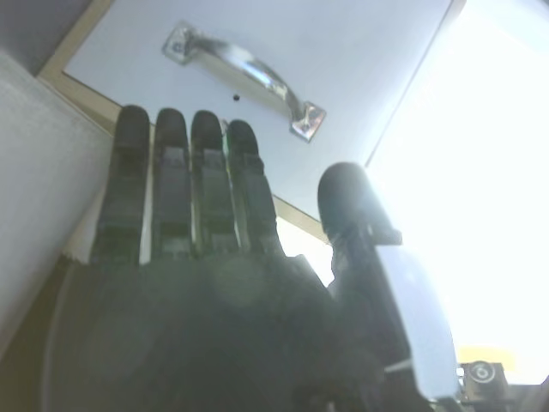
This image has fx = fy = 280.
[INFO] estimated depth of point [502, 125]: 461 mm
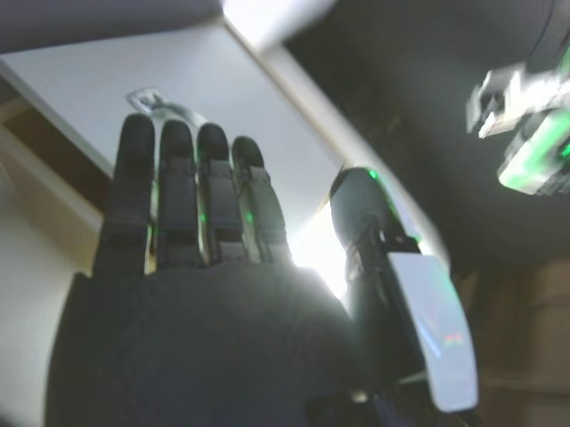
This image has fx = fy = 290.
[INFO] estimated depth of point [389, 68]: 746 mm
